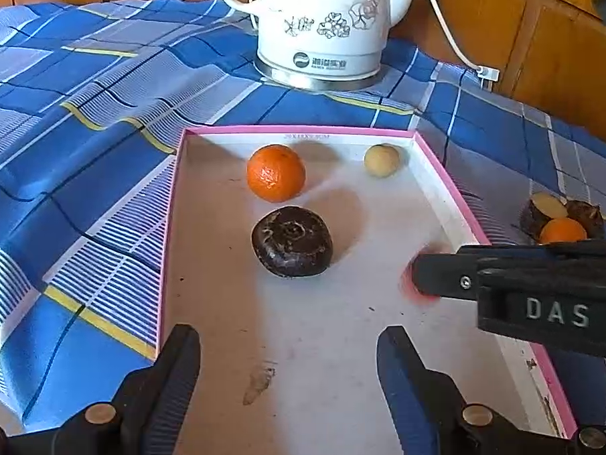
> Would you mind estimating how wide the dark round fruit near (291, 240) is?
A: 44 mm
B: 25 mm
A
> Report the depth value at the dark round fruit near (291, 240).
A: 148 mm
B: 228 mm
B
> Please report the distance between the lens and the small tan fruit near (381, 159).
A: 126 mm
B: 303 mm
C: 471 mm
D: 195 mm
B
